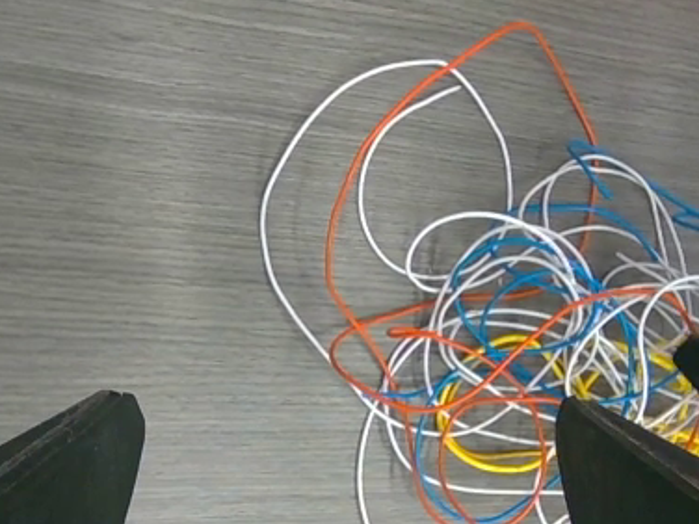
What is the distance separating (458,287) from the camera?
297 mm

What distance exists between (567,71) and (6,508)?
298 millimetres

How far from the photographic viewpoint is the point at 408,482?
1.029 ft

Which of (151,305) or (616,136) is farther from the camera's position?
(616,136)

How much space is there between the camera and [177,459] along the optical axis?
28.2 cm

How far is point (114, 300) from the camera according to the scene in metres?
0.272

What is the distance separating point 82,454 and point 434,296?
21.3cm

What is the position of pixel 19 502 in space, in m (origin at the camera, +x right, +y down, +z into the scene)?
(-0.044, 0.032, 0.095)

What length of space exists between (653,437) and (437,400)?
0.671 ft

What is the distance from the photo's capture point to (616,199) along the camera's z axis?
34.0cm

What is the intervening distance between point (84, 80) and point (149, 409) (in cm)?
12.2

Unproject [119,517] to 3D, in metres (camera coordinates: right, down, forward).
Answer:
(-0.043, 0.048, 0.135)

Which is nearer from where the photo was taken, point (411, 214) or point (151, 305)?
point (151, 305)

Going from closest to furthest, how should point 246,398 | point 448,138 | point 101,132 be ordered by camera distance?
point 101,132, point 246,398, point 448,138

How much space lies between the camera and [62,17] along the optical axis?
0.861ft

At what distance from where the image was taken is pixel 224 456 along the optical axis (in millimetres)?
287

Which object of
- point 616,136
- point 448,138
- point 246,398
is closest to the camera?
point 246,398

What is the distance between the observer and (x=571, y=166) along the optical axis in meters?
0.322

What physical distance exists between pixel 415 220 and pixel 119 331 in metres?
0.126

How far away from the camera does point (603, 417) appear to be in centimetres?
12.7

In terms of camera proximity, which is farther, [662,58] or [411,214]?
[662,58]

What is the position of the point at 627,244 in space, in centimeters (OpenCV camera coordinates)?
(13.1, -0.8, 34.3)

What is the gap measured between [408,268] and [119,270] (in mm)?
108
